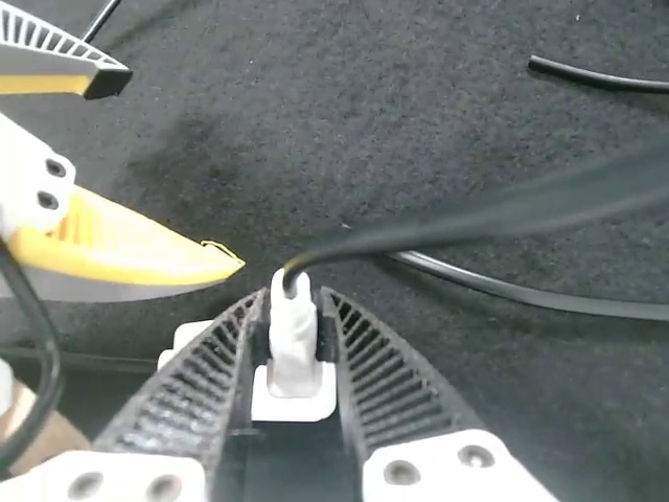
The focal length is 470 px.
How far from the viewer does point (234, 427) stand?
0.291 feet

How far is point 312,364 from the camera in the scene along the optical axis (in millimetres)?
124

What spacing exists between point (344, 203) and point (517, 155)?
0.198 feet

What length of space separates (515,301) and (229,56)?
0.15 meters

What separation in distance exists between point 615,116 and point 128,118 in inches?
7.24

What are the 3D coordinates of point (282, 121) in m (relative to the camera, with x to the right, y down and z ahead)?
(-0.018, -0.047, 0.183)

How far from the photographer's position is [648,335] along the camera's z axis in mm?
136

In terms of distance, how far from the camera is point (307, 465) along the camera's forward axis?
14.5 cm

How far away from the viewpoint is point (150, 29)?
21.2cm

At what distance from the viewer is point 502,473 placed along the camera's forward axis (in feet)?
0.24

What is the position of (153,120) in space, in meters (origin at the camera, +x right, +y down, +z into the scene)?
(-0.073, -0.051, 0.197)

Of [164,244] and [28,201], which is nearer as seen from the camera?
[28,201]

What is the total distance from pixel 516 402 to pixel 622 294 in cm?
4.5

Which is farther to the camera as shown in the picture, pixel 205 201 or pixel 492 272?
pixel 205 201

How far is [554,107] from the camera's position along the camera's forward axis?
161 millimetres

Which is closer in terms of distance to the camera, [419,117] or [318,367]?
[318,367]

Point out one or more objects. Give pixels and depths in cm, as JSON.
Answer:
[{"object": "white connector", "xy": [294, 356], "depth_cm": 12.1}]

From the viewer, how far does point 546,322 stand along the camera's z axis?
14.3 cm
